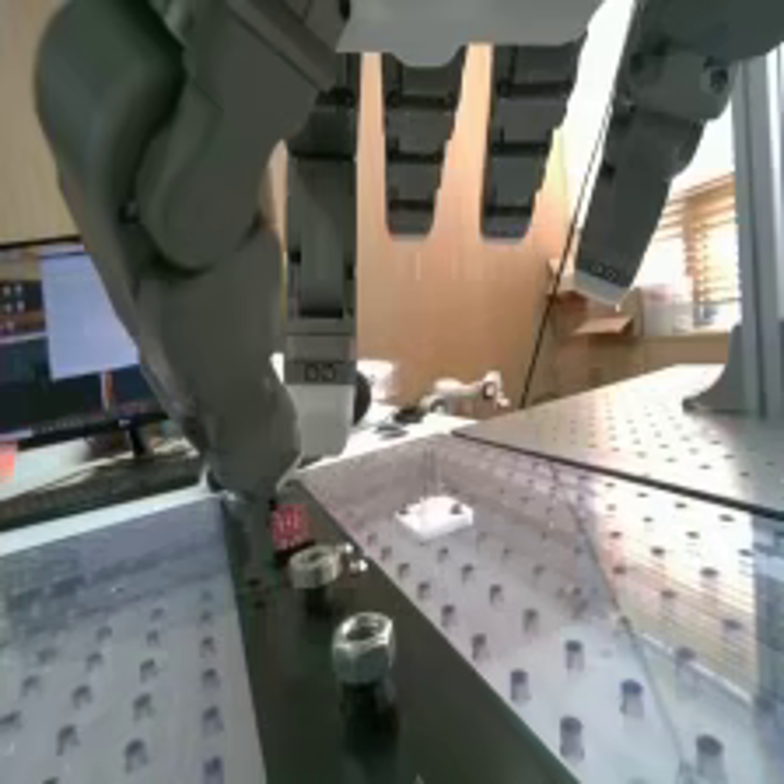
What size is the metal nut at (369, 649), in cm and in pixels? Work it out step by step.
Actual size ≈ 1.9 cm
Opposite edges: (334, 649), (393, 649)
Size in the image = 393 - 334 = 59 px
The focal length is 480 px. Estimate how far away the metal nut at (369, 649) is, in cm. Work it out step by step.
Depth = focal length · actual size / size in the image = 480 · 1.9 / 59 = 15.5 cm
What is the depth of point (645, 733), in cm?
13.6
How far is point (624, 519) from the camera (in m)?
0.267
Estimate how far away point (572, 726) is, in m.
0.143
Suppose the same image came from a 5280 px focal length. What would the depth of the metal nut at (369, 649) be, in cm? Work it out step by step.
Depth = focal length · actual size / size in the image = 5280 · 1.9 / 59 = 170.0 cm
